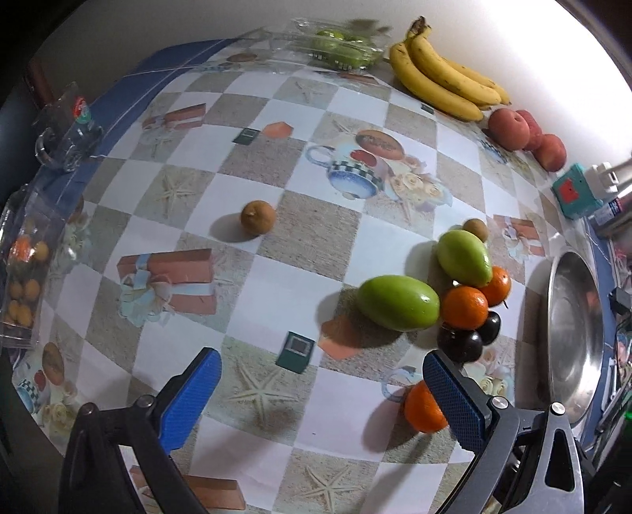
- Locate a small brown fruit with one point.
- (258, 220)
